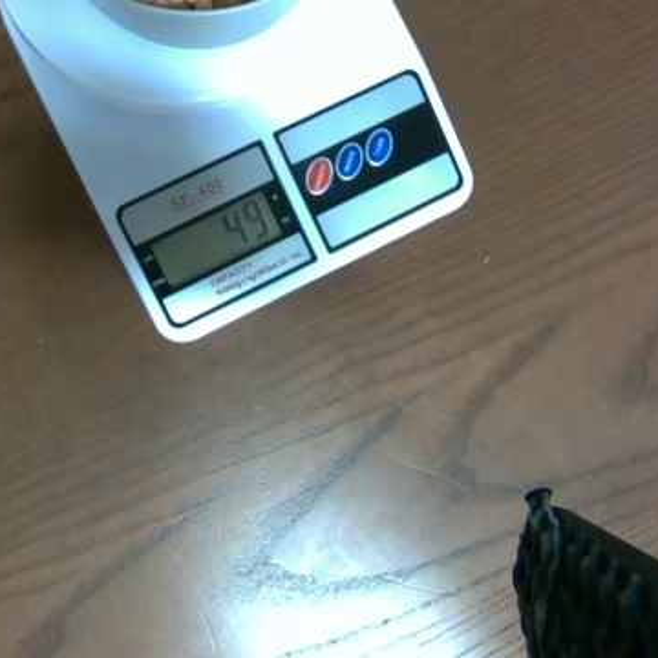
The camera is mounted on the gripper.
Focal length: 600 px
[request] Project the fingertip-to-white scale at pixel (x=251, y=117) vector onto the approach axis: how long is it? Reply in plain English.
[reply] Along where the gripper points, the separation between its tips and the white scale is 0.188 meters.
[request] What horizontal-and-vertical displacement aligns the gripper with the white scale? Reply in plain English.
[reply] To point right at the white scale, I need to shift 0.002 meters right and 0.043 meters up.
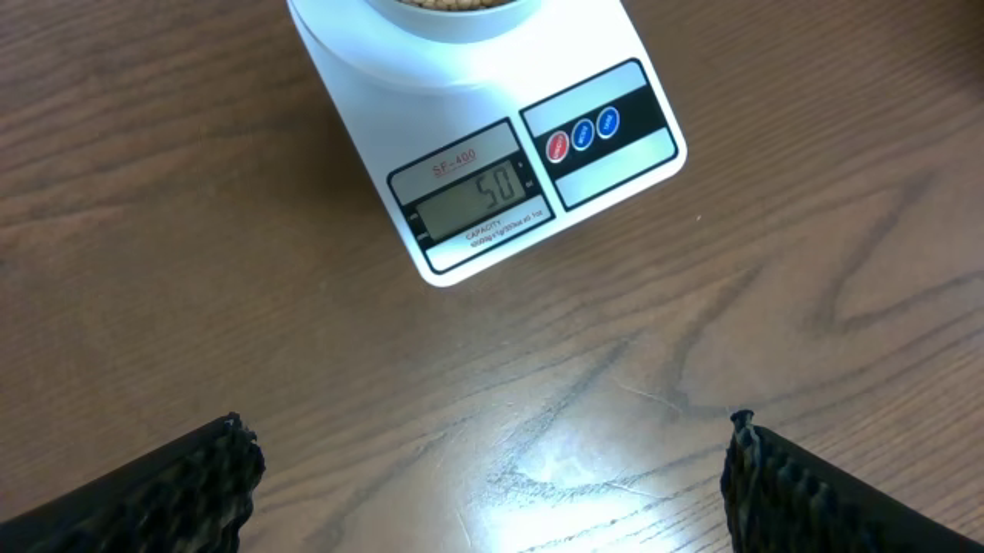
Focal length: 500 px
[request] Project the fingertip-to-scale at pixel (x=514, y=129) vector onto the approach axis: how long is it? Reply in plain English.
[reply] Along where the gripper points, the separation between its tips and the scale is 0.184 meters.
[request] What horizontal-and-vertical displacement aligns the gripper with the scale? Reply in plain English.
[reply] To point right at the scale, I need to shift 0.009 meters right and 0.029 meters up.
